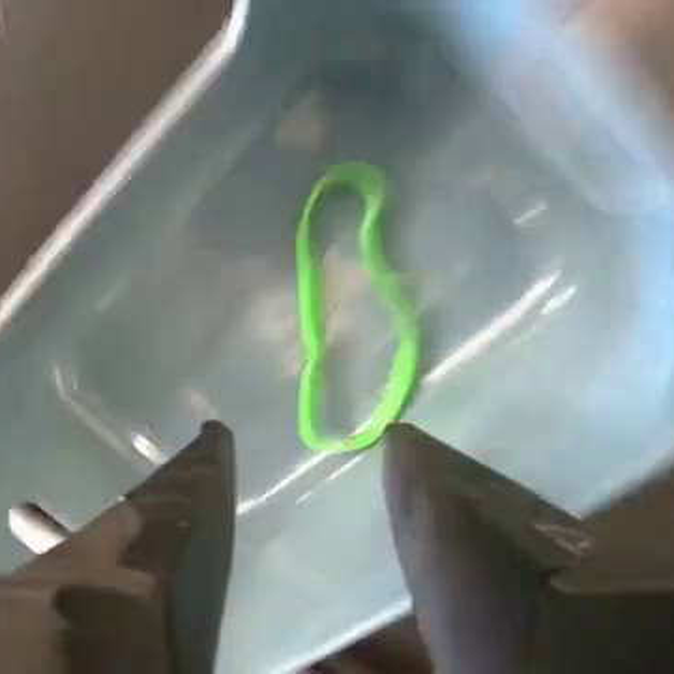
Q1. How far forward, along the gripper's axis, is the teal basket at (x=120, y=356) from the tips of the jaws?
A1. 6.8 centimetres

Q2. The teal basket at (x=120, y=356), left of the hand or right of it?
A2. left

